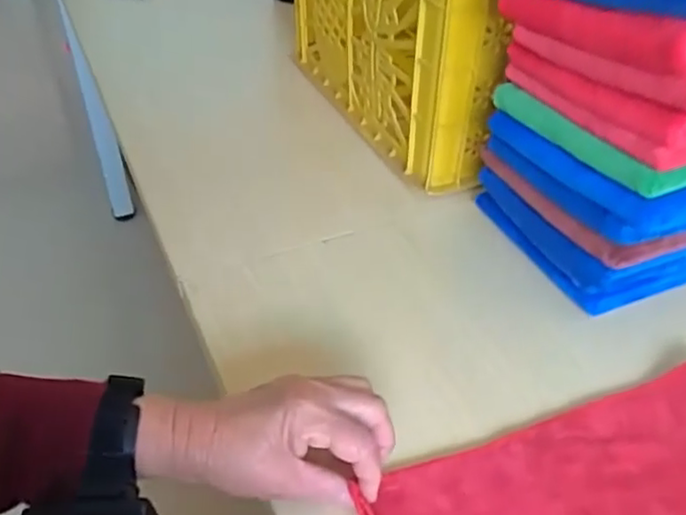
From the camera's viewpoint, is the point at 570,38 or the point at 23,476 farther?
the point at 570,38

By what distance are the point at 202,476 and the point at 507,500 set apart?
0.19 metres

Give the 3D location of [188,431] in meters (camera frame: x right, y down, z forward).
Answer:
(-0.088, 0.100, 0.391)

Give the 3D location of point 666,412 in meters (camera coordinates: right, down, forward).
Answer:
(0.236, 0.111, 0.467)

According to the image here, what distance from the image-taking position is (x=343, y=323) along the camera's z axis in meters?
0.61

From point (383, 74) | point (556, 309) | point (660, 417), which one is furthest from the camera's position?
point (383, 74)

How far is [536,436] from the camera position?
0.45 metres

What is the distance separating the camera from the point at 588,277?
524mm

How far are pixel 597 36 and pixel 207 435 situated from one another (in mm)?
361

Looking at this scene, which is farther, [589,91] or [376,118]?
[376,118]

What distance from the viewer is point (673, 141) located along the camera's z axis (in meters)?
0.42

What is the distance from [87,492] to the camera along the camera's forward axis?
384 millimetres

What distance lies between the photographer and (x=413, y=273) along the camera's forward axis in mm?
576

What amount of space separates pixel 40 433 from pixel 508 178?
415mm

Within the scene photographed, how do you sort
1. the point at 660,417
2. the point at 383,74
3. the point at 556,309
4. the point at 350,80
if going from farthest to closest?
the point at 350,80, the point at 383,74, the point at 556,309, the point at 660,417

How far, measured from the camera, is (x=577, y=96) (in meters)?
0.48

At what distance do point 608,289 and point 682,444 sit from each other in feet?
0.43

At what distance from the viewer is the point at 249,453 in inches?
15.13

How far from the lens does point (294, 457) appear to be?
1.272 ft

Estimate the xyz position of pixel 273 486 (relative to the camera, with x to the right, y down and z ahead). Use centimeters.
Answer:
(-3.9, 13.1, 38.8)

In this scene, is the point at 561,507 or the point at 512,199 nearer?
the point at 561,507

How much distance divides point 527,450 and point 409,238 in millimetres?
218

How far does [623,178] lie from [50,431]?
0.41m
